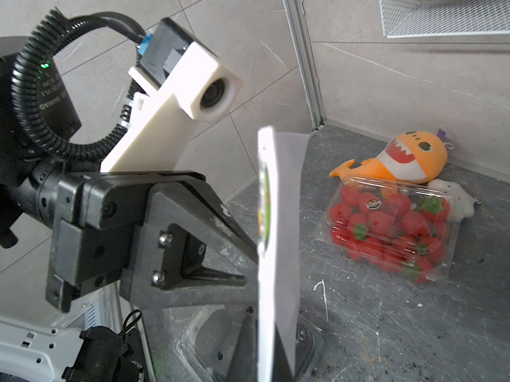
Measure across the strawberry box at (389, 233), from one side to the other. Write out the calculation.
Actual size ≈ 15.9 cm
Opposite edges: (378, 267), (407, 183)
Size in the image = √((407 - 378)² + (267 - 183)²) = 89 px
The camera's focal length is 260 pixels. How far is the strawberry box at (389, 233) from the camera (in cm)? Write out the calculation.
Distance from the camera = focal length × actual size / size in the image = 260 × 15.9 / 89 = 46.4 cm
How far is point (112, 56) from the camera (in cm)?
54.2
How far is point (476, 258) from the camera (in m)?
0.419
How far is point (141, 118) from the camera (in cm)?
13.9
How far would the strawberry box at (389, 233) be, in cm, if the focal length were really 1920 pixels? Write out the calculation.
Distance from the camera = focal length × actual size / size in the image = 1920 × 15.9 / 89 = 343.0 cm
